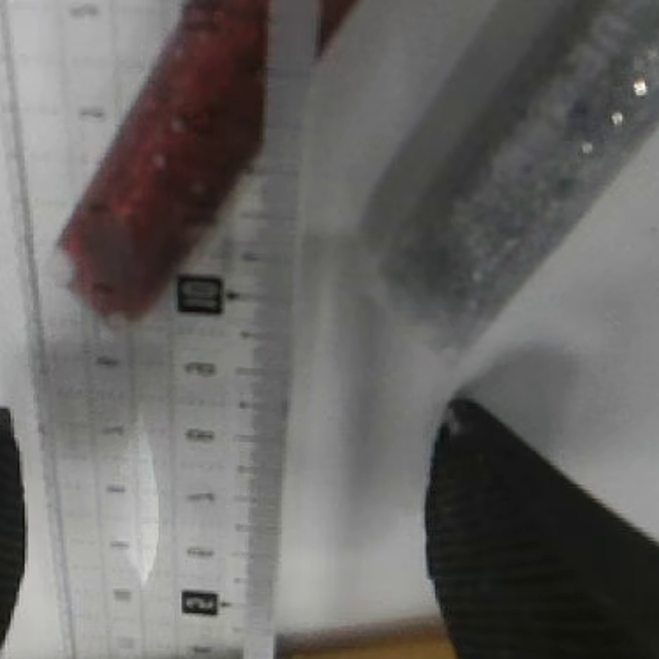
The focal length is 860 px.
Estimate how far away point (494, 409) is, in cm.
11.8
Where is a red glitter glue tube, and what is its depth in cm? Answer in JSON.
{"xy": [187, 140], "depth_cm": 8.6}
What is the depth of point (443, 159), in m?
0.098
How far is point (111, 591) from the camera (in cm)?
12.0
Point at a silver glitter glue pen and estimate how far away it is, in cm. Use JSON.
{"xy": [658, 0], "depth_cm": 7.8}
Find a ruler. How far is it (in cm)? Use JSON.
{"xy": [161, 406], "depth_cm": 10.3}
